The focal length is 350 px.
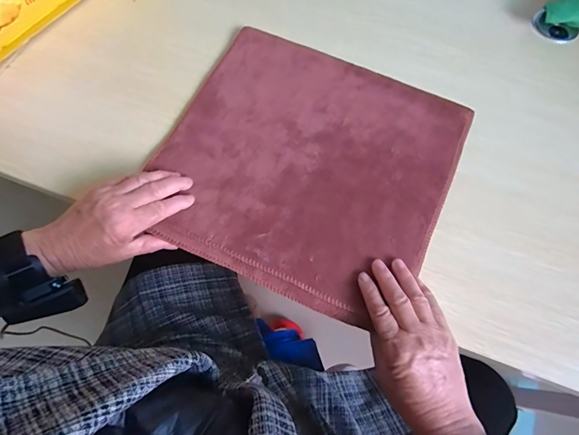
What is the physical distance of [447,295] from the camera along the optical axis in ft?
1.23

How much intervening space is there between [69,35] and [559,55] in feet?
2.38

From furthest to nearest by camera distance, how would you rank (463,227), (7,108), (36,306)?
1. (7,108)
2. (463,227)
3. (36,306)

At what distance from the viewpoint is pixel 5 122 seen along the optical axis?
1.466ft

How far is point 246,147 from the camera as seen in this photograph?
16.90 inches

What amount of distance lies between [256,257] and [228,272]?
0.20 metres

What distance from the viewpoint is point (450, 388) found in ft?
1.04

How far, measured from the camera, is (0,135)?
43.9cm

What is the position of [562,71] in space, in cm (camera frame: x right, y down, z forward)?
(40.3, -21.6, 51.8)

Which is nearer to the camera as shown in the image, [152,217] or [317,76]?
[152,217]

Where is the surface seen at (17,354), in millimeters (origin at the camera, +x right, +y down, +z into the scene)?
(-156, 78, 201)

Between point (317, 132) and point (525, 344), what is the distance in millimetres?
325

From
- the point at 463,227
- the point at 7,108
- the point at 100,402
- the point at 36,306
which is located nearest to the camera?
the point at 100,402

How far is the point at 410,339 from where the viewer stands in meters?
0.32

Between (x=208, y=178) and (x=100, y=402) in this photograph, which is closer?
(x=100, y=402)

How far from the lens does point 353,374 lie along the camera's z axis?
508 mm

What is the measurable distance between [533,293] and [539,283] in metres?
0.01

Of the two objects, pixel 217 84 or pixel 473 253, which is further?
pixel 217 84

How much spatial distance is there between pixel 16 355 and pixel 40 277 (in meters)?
0.18

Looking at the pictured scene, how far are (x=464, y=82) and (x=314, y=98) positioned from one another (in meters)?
0.21

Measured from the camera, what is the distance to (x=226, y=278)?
0.55 metres

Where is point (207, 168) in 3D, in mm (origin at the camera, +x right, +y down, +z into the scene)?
(-97, -58, 416)

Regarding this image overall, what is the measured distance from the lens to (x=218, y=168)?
41.6cm
